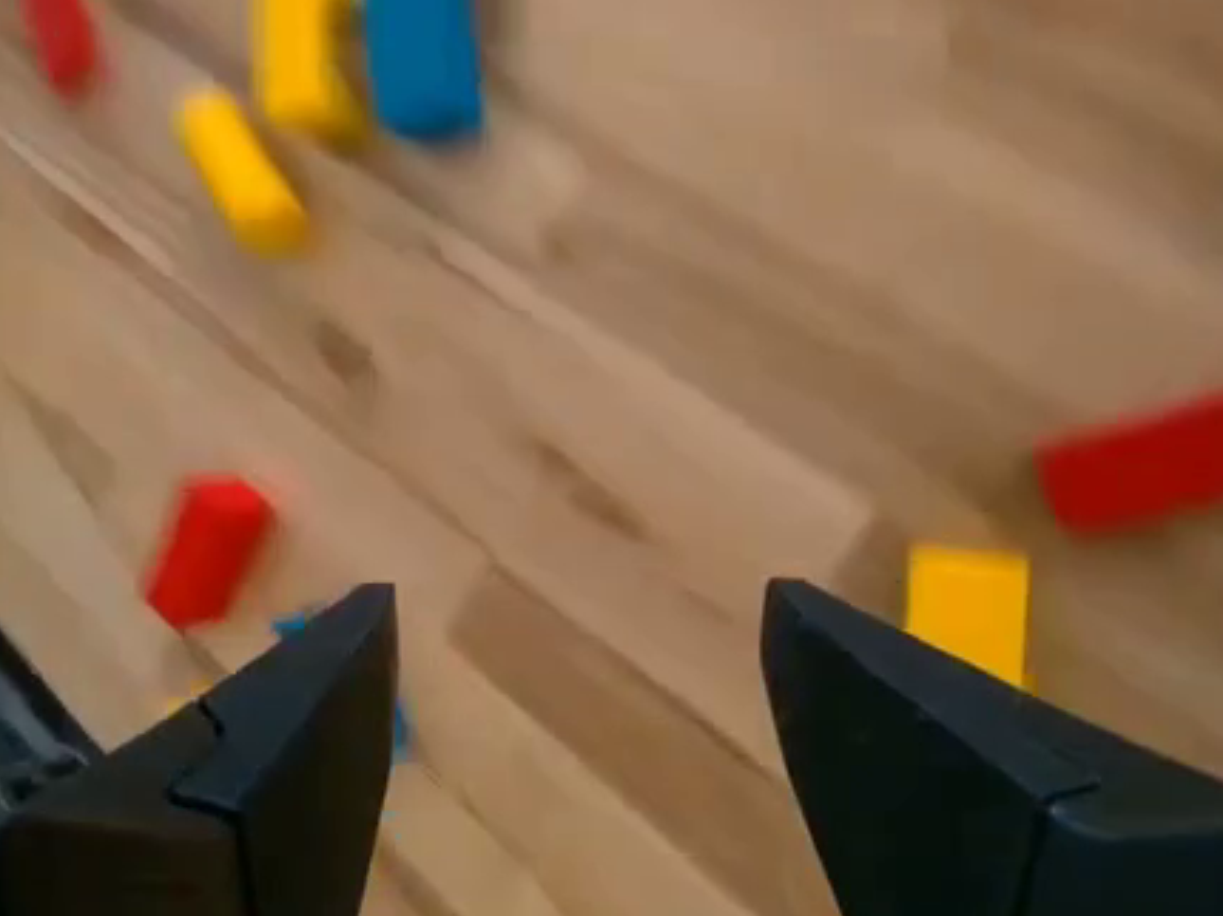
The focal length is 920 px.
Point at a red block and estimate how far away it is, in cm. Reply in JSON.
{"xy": [209, 550], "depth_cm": 38.1}
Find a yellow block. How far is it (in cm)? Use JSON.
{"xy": [968, 607], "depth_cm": 24.9}
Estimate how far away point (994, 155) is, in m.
0.257
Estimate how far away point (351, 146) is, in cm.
36.9
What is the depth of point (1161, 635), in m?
0.241
